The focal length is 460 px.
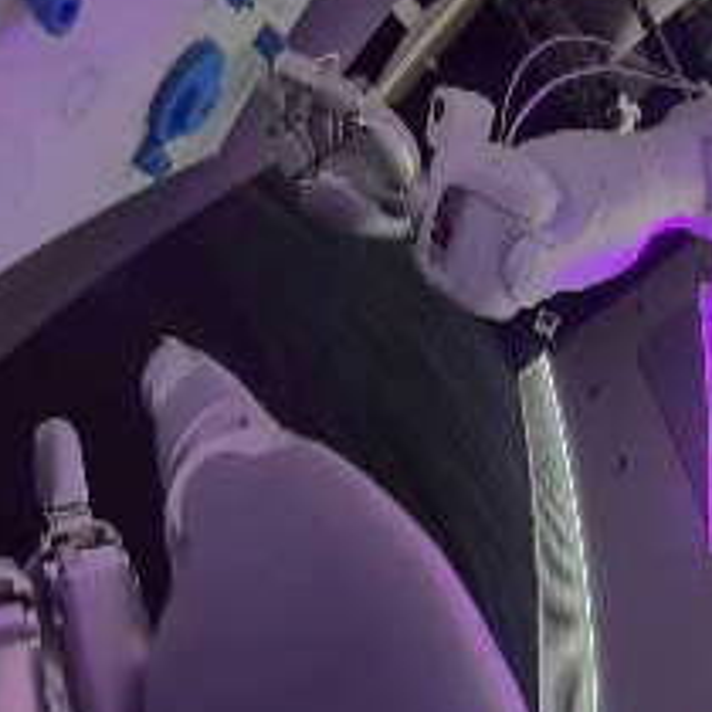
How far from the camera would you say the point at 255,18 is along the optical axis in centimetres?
30.1

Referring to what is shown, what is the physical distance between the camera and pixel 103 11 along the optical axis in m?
0.155

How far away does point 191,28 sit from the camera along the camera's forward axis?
0.234 m

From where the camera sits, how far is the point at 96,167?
0.236m

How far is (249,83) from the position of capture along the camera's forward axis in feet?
1.261

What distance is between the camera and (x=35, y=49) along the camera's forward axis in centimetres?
12.1

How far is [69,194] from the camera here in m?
0.225
